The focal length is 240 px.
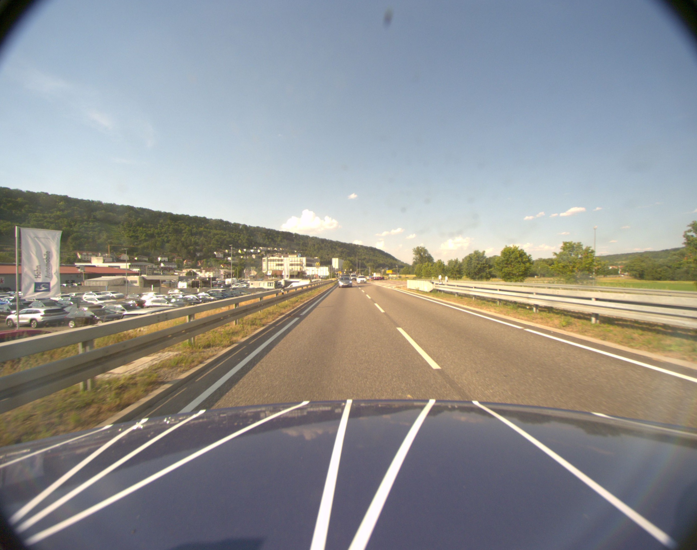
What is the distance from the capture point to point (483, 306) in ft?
40.2

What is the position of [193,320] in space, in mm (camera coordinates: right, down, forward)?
(-3184, 872, 4979)

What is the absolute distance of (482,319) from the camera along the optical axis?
29.9 ft

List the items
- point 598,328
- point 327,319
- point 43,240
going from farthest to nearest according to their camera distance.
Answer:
1. point 43,240
2. point 327,319
3. point 598,328

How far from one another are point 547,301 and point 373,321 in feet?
18.7

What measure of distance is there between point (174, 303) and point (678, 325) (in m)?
35.0

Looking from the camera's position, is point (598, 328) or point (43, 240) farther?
point (43, 240)

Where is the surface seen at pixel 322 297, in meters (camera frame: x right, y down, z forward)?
(-2.11, 1.49, 18.86)

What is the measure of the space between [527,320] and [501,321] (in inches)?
35.7

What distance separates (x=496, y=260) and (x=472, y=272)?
12835mm

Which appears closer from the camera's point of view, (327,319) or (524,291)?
(327,319)

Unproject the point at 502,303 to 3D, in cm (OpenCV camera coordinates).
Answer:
(605, 103, 969)

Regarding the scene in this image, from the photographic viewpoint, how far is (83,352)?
2.91 m

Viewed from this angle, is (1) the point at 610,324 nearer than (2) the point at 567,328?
Yes

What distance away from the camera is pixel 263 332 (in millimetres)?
7038

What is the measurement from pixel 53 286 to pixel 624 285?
4260cm

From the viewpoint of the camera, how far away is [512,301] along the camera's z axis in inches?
356

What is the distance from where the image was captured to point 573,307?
682 cm

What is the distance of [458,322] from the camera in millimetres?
9084

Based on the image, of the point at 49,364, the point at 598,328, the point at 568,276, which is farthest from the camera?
the point at 568,276

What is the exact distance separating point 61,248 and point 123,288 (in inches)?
2159

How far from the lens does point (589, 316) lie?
240 inches

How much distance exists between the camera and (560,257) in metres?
37.1
